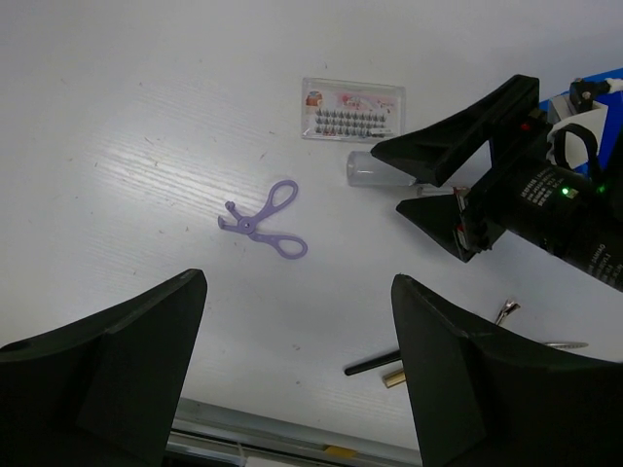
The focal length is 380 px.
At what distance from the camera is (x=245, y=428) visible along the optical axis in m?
0.422

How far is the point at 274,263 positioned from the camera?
1.360ft

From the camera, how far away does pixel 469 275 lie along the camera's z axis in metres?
0.461

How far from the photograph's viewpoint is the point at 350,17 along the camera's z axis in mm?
422

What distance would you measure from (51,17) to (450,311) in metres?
0.454

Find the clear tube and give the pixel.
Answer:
(375, 168)

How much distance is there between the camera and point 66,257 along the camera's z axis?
0.375m

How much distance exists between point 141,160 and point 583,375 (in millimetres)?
409

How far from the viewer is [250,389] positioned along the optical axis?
414 mm

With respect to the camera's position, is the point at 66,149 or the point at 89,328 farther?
the point at 66,149

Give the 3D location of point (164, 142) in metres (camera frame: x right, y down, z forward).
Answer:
(-0.151, -0.097, 0.389)

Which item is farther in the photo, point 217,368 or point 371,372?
point 371,372

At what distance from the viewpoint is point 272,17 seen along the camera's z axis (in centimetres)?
40.6

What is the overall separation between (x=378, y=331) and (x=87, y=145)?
36.5 cm

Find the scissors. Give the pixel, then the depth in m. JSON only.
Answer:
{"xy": [248, 226], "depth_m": 0.398}

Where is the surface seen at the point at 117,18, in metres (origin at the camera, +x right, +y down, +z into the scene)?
(-0.194, -0.217, 0.377)

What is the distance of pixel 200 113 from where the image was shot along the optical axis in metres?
0.395

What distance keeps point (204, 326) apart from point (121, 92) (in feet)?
0.828

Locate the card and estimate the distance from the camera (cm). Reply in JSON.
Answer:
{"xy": [352, 109], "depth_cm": 42.6}

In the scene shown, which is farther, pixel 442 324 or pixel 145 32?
pixel 145 32
